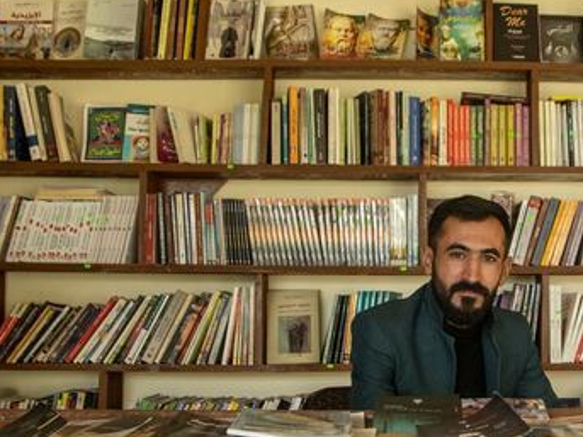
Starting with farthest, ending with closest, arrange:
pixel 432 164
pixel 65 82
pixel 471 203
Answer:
1. pixel 65 82
2. pixel 432 164
3. pixel 471 203

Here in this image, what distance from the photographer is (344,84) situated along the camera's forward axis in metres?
2.96

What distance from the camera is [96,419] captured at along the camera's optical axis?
5.07 ft

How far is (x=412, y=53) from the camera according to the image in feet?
9.46

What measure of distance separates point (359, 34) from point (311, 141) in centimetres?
52

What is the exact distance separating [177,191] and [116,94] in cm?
50

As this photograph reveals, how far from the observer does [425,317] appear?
2.11 metres

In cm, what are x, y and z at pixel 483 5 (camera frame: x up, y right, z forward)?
(86, 77, 277)

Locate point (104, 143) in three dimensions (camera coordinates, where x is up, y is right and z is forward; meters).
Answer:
(0.29, -0.71, 3.01)

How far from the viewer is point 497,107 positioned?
2.65 meters

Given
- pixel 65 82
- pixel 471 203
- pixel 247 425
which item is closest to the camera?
pixel 247 425

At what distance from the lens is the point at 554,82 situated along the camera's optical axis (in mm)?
2833

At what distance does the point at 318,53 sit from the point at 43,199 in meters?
1.20

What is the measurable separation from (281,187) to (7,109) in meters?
1.07

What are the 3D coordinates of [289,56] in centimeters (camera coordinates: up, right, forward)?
(64, 1, 288)

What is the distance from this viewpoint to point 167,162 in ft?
9.54

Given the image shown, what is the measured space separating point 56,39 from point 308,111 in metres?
1.12

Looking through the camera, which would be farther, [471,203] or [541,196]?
[541,196]

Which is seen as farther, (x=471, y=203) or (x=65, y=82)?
(x=65, y=82)

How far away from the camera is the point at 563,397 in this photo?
270cm

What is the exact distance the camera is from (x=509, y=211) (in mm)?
2644

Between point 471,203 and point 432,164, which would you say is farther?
point 432,164

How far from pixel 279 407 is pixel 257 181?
2.97 feet
